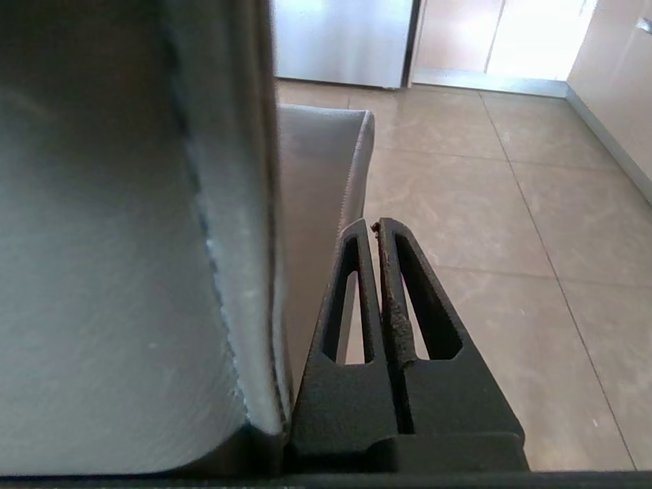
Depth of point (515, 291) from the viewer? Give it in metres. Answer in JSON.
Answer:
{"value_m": 1.094}
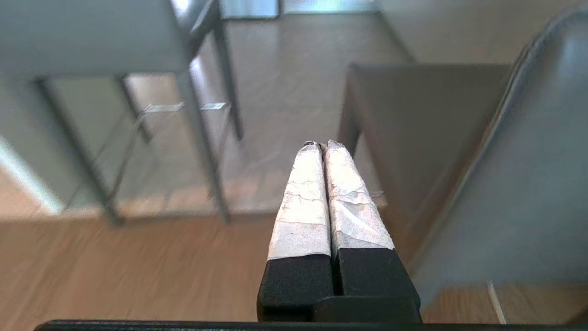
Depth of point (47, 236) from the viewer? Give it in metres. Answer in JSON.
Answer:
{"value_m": 0.971}
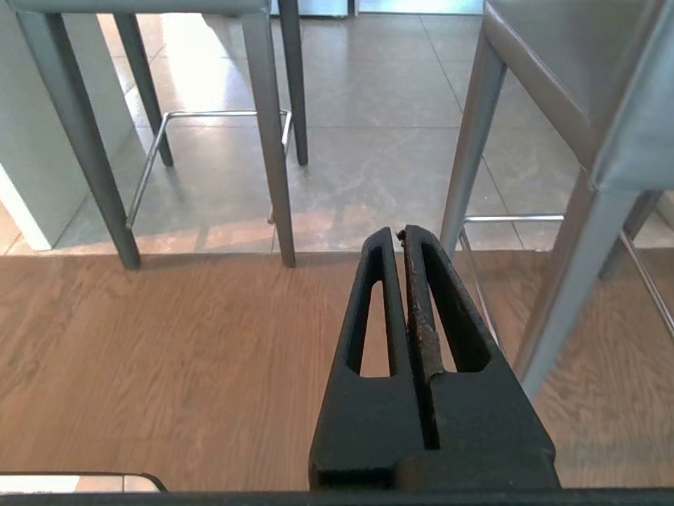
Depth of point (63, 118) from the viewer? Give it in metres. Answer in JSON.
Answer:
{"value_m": 0.823}
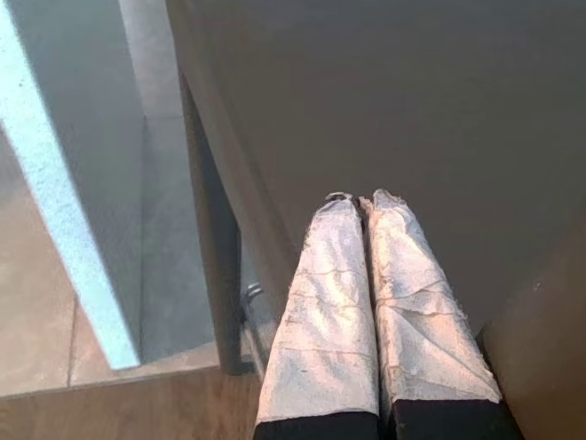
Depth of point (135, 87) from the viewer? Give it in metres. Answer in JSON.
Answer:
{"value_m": 1.224}
